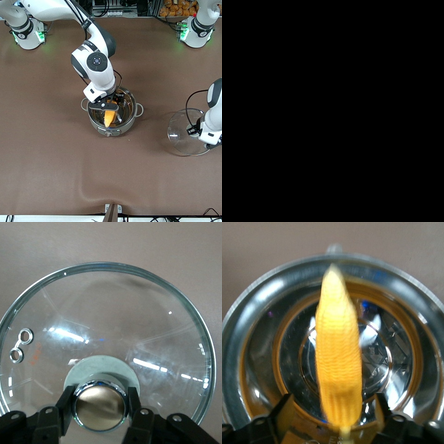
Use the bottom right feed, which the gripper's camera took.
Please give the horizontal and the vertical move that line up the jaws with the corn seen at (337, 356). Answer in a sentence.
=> In the wrist camera view, aligning the jaws with the corn seen at (337, 356) takes a move of 0.2 cm right and 3.8 cm up.
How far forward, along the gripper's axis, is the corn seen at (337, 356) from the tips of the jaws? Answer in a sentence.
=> To be level with the corn seen at (337, 356), the gripper must still advance 0.7 cm.
